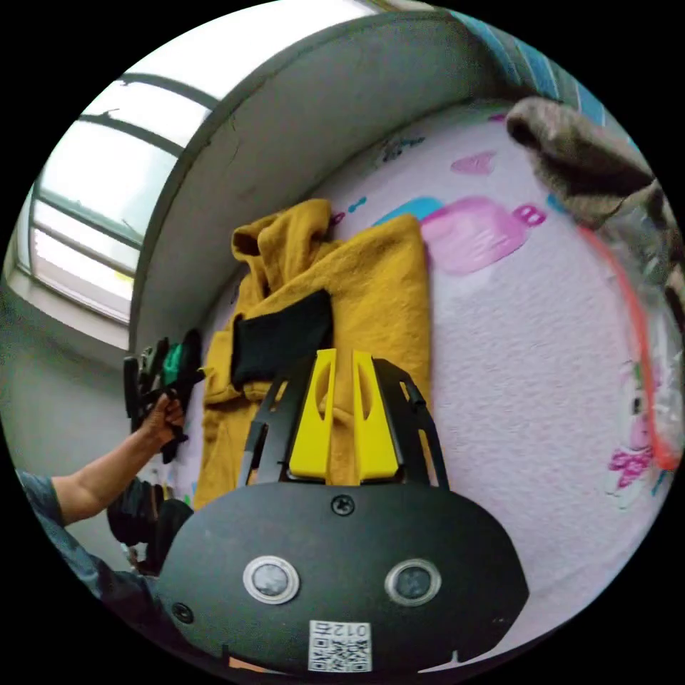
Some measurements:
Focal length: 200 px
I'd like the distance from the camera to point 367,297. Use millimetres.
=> 161
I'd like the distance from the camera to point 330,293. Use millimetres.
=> 186
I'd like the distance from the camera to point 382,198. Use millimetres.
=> 241
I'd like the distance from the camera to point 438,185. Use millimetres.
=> 184
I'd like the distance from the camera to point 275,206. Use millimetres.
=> 454
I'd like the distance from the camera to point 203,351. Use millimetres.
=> 608
